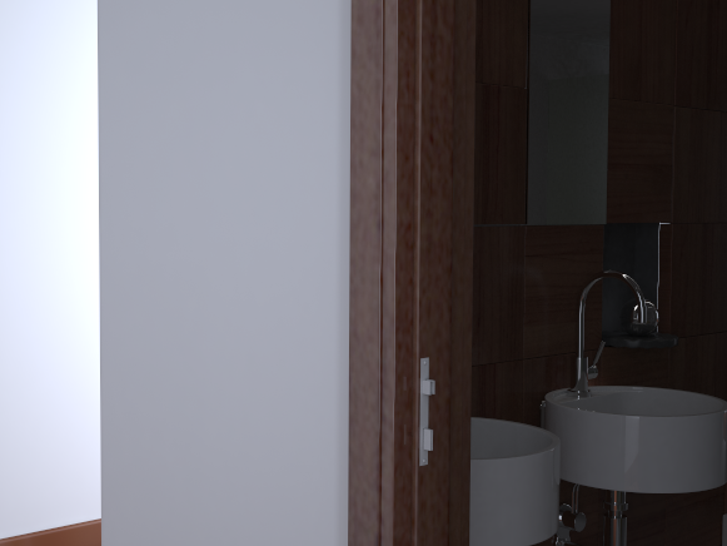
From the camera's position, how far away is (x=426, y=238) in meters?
1.39

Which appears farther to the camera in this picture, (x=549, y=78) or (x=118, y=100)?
(x=549, y=78)

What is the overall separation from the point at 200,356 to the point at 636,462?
43.3 inches

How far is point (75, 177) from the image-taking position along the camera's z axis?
13.4ft

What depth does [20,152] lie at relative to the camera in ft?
12.9

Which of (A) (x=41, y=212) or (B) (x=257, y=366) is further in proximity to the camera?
(A) (x=41, y=212)

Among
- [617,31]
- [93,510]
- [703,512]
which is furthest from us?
[93,510]

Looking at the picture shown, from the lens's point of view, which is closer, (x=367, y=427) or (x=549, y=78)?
(x=367, y=427)

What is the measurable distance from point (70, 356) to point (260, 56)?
2722 mm

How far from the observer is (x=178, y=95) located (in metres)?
1.79

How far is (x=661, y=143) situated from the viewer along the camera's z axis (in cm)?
301

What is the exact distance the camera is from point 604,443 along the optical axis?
8.00ft

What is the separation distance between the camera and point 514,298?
262 cm

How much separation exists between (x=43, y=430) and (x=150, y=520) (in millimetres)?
2294

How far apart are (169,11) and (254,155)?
1.09 ft

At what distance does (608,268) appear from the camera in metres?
3.07

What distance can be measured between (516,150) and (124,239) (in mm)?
1044

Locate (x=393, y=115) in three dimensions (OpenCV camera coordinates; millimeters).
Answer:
(37, -193, 1368)

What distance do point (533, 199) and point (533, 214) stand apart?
35 millimetres

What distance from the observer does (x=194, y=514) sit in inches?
70.9

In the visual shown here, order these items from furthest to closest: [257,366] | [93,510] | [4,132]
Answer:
[93,510] → [4,132] → [257,366]

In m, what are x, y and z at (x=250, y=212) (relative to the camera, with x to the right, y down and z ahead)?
(-0.17, -0.09, 1.66)

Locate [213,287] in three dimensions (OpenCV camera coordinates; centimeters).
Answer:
(-24, 2, 174)
